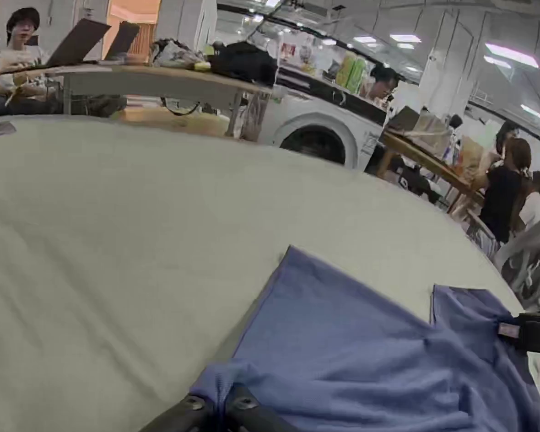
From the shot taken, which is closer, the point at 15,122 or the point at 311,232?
the point at 311,232

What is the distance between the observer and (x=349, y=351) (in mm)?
209

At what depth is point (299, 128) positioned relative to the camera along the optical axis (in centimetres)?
118.4

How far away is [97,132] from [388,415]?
0.776 meters

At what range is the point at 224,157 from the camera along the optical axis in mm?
616

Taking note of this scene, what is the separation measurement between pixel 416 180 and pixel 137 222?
14.489 ft

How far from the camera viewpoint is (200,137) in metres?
0.715

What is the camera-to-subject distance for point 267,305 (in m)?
0.242

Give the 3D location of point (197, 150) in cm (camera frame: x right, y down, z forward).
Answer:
(-16.6, -16.2, 60.4)

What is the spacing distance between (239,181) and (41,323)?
40.9 cm

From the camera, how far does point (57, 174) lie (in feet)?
1.089

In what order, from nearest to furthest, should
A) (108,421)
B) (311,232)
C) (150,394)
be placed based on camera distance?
(108,421) → (150,394) → (311,232)

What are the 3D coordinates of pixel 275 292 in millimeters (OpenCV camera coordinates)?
(7, 78, 263)

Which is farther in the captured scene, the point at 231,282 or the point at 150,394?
the point at 231,282

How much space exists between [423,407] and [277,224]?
31.3 cm

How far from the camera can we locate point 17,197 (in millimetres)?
252

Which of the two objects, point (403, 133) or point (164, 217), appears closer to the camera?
point (164, 217)

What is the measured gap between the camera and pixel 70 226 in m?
0.247

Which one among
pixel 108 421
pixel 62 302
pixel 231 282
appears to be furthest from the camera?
pixel 231 282

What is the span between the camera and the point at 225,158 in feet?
1.981

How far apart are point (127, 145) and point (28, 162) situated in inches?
8.82

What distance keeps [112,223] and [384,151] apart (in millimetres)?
1406

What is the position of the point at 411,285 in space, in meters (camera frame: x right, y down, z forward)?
(0.250, 0.105, 0.406)
